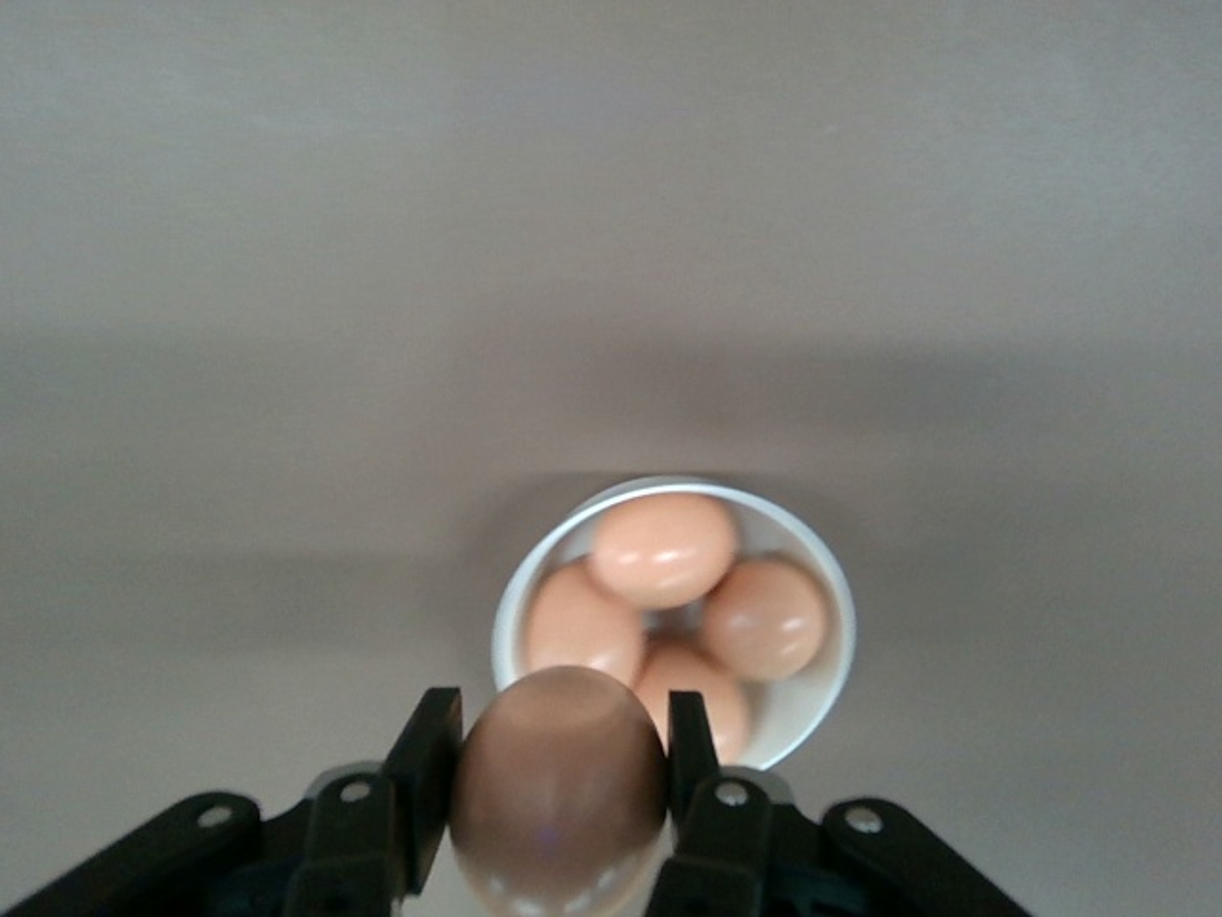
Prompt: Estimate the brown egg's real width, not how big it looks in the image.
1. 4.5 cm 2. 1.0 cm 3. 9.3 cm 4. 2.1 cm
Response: 1.

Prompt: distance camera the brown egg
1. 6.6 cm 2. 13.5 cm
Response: 2.

